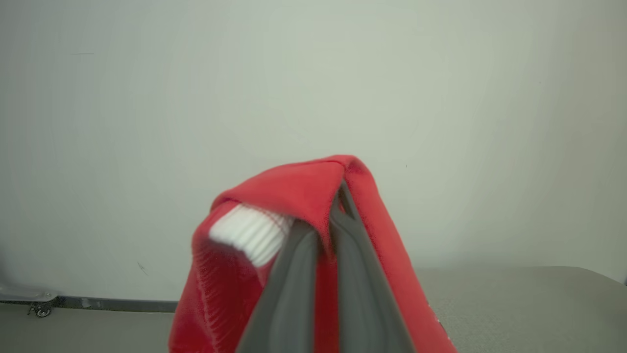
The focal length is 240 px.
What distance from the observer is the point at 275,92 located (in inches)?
29.45

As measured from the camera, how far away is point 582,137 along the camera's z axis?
0.89 meters

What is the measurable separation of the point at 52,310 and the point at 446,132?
1.56m

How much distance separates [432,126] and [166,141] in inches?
34.29

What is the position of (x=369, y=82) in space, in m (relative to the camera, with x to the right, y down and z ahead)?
(0.170, -0.355, 0.761)

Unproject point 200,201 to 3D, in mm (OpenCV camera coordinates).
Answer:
(-391, 20, 831)

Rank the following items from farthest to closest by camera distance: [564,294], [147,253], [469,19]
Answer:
1. [147,253]
2. [469,19]
3. [564,294]

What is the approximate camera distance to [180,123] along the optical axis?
2.469ft

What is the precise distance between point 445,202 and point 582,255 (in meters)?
0.83

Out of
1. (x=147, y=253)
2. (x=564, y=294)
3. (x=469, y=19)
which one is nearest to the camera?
(x=564, y=294)

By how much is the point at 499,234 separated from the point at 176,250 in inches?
49.81

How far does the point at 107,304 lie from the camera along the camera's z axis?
0.89 m

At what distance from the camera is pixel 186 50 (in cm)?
69.4

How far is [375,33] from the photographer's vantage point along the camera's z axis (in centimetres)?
71.7

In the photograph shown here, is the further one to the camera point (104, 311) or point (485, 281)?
point (104, 311)

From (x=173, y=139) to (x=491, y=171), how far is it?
111.7 cm

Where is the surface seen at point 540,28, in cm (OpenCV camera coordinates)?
(73.3, -54.4, 75.1)

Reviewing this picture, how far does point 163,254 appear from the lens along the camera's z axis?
2.865ft

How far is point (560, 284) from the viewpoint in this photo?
0.64m

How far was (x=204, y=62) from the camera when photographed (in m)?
0.71

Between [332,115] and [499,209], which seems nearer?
[332,115]

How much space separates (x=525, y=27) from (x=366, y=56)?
1.744 feet
